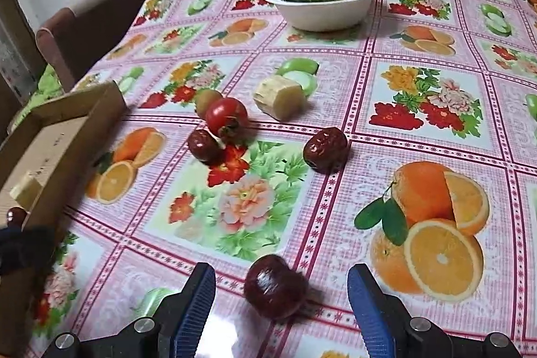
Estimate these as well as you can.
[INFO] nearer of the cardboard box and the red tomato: The red tomato
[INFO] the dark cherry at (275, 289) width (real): 2.9 cm
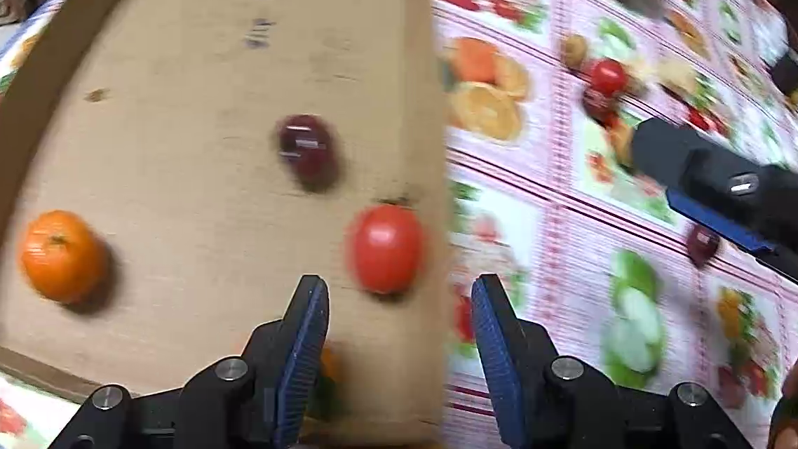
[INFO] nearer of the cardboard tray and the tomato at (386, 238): The tomato
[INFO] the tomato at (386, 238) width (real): 2.8 cm
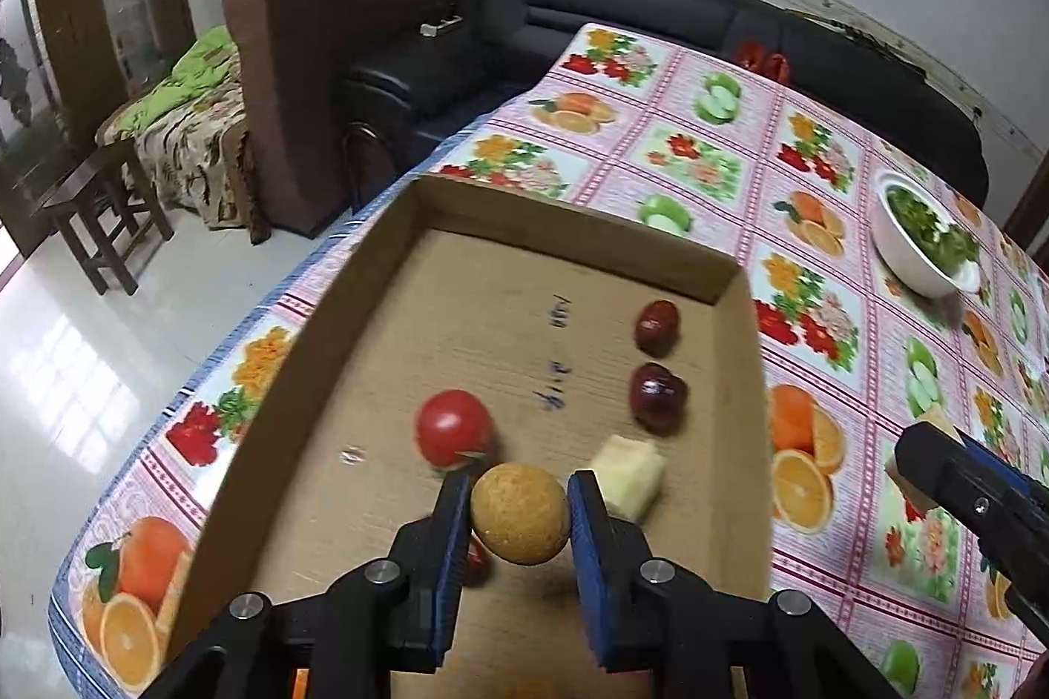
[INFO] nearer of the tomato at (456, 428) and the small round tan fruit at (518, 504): The small round tan fruit
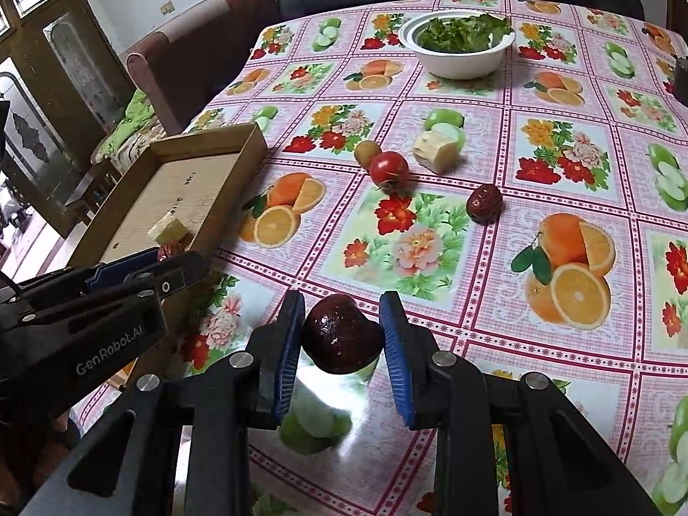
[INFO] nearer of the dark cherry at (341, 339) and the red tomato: The dark cherry
